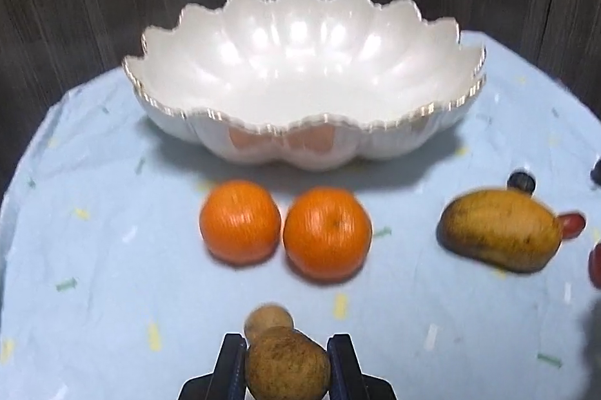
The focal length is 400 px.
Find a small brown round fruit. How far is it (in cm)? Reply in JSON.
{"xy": [289, 370], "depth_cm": 10.3}
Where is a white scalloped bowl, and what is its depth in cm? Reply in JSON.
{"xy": [303, 79], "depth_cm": 35.2}
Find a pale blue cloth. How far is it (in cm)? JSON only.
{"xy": [102, 300], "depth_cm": 20.7}
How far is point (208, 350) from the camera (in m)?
0.187
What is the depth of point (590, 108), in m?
0.394
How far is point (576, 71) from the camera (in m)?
0.382
